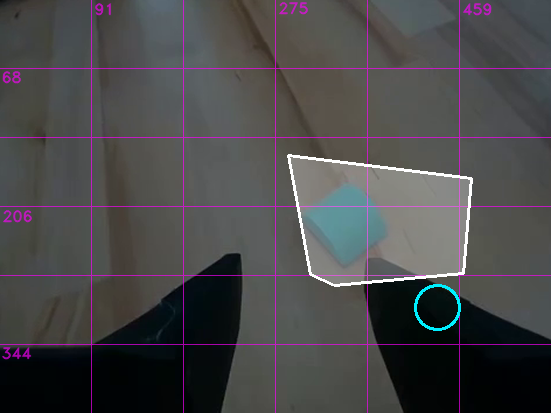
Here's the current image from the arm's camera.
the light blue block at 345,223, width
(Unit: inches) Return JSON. {"answer_in": 1.3}
